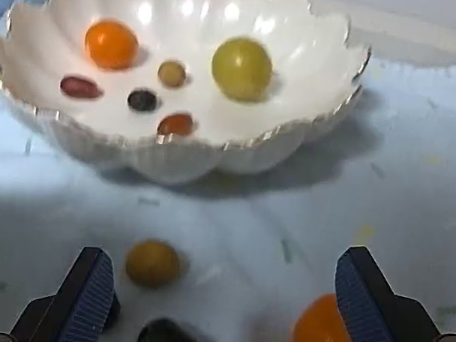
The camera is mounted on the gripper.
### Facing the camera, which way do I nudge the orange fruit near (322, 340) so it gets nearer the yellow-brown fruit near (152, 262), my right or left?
right

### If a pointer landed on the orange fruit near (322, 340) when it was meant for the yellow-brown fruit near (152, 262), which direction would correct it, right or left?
left

